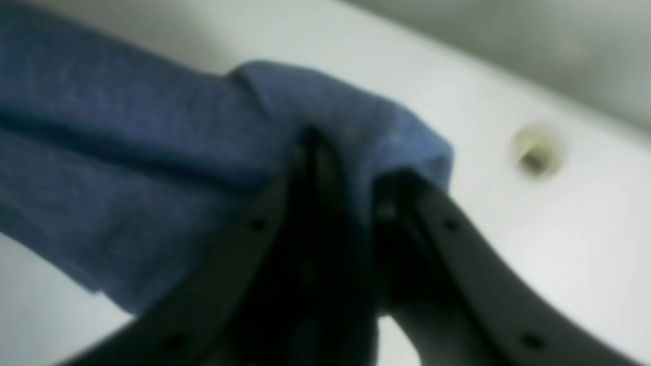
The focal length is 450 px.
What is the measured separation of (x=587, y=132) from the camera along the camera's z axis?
48.8 cm

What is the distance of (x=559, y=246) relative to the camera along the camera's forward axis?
44.4 centimetres

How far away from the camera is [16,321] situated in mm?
410

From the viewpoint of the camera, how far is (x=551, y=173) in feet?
1.53

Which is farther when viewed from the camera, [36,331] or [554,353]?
[36,331]

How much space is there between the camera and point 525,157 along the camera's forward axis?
0.47m

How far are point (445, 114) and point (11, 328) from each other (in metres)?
0.46

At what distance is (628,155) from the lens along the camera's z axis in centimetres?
48.2

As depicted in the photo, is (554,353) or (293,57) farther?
(293,57)

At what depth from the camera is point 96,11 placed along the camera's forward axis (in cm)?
48.7

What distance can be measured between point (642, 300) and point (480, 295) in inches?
19.21

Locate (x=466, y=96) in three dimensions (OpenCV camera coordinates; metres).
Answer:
(0.160, -0.097, 0.490)

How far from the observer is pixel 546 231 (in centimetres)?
44.7

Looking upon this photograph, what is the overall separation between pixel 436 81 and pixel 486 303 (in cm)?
46.2

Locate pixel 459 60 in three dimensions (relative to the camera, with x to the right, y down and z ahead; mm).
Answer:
(156, -142, 505)

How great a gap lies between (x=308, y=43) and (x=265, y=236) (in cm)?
44.3

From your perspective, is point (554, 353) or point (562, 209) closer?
point (554, 353)

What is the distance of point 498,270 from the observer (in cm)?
6.9

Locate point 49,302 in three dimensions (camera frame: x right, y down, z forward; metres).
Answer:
(-0.249, 0.108, 0.420)

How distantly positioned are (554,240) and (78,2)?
0.56 meters

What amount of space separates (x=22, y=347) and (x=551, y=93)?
59.0cm
